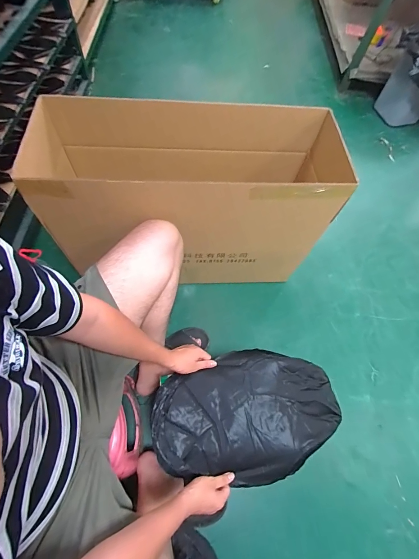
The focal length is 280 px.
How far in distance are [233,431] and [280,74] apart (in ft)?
6.863

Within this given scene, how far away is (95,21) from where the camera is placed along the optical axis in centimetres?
161.3

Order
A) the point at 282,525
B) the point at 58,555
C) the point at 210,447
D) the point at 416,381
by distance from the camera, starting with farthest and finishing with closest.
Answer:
the point at 416,381, the point at 282,525, the point at 210,447, the point at 58,555

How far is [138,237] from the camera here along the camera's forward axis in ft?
2.146

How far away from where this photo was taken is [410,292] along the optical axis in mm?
1184

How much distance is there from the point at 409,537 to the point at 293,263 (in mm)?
875

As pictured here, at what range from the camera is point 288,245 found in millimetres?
900

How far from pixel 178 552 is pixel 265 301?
2.563 ft

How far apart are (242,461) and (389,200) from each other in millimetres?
1430

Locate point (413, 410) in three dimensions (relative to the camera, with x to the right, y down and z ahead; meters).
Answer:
(0.717, 0.458, 0.969)

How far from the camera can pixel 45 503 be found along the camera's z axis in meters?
0.394

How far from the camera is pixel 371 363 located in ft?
3.339

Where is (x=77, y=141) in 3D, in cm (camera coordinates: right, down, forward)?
(-40.3, -42.0, 84.1)

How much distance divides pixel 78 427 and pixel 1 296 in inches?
11.55

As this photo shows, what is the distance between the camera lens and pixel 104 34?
6.098ft

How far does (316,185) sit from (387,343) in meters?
0.750

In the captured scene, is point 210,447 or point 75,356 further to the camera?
point 210,447

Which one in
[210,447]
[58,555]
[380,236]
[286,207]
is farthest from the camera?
[380,236]

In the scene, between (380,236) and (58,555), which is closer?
(58,555)

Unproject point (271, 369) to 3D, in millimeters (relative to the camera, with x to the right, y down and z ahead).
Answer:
(162, 236, 721)

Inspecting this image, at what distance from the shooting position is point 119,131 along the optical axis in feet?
2.709

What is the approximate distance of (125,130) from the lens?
822 mm

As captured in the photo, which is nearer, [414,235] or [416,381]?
[416,381]
